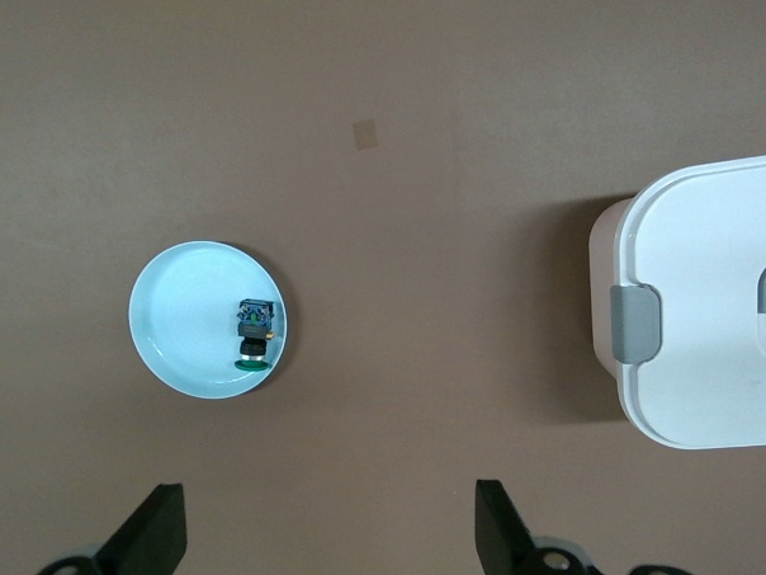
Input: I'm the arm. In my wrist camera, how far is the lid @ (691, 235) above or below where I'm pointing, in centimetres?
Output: up 9.7 centimeters
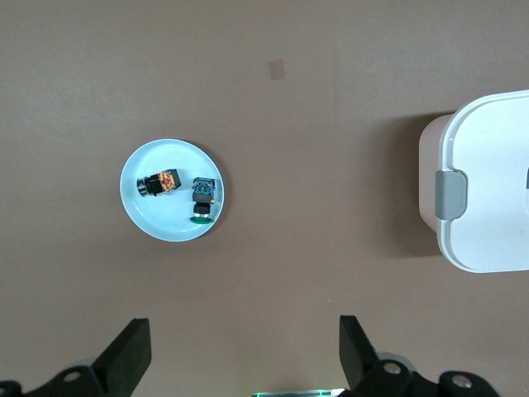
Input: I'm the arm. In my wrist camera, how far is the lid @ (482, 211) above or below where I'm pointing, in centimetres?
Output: up 2.9 centimeters
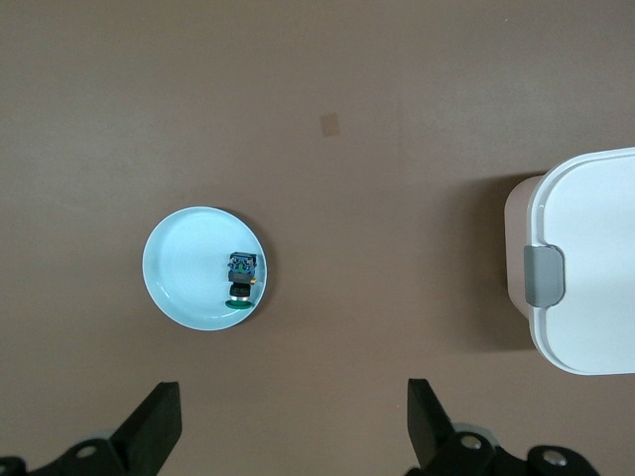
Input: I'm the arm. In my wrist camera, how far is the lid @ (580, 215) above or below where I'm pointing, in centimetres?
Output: up 7.0 centimeters
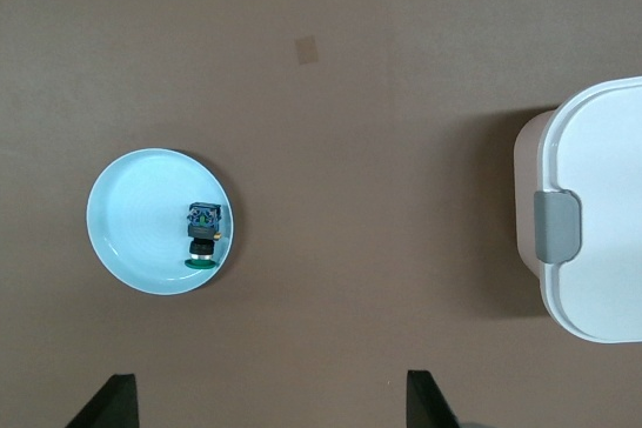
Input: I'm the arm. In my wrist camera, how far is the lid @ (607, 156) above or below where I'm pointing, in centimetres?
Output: up 8.6 centimeters
